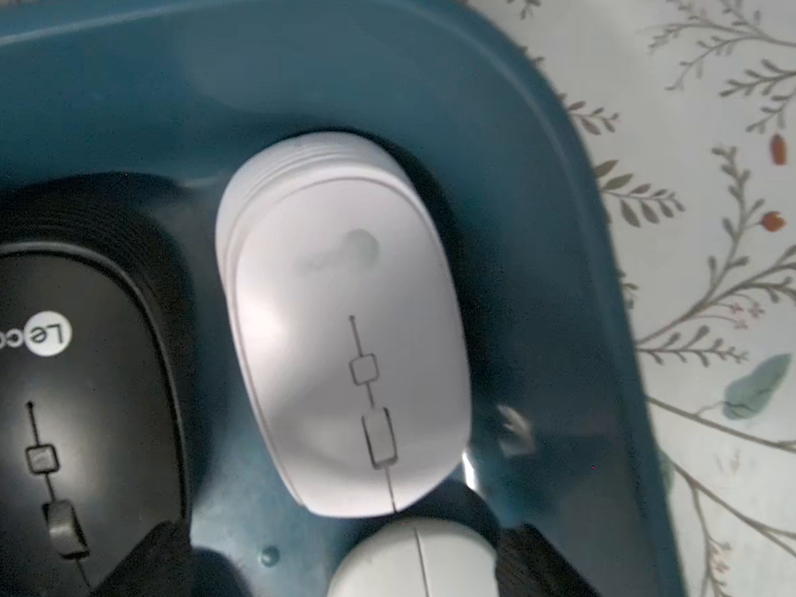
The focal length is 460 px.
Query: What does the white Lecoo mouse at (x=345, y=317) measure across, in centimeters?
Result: ~5.3cm.
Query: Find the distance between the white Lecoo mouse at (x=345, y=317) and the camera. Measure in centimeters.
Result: ~10.8cm.
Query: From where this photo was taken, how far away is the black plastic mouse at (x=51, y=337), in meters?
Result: ~0.106m.
